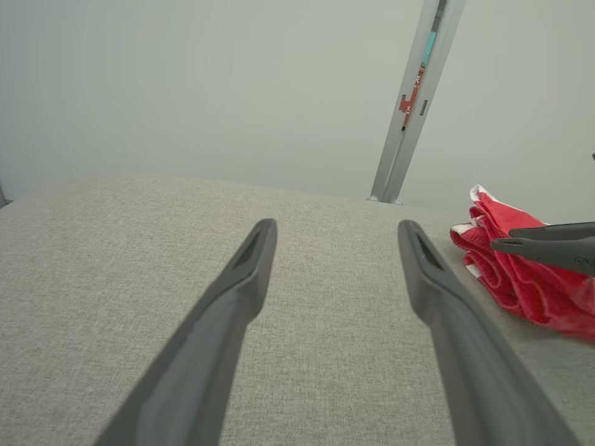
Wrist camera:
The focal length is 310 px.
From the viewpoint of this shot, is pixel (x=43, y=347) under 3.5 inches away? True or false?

False

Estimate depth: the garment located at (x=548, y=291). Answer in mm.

The depth is 249 millimeters.

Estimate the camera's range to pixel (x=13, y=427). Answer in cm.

17.4 centimeters from the camera.

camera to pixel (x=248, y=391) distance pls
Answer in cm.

Close to 20.3 centimeters.

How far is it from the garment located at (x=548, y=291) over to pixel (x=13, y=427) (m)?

Around 0.395 meters, point to point.

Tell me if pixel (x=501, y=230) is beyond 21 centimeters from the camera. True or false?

True

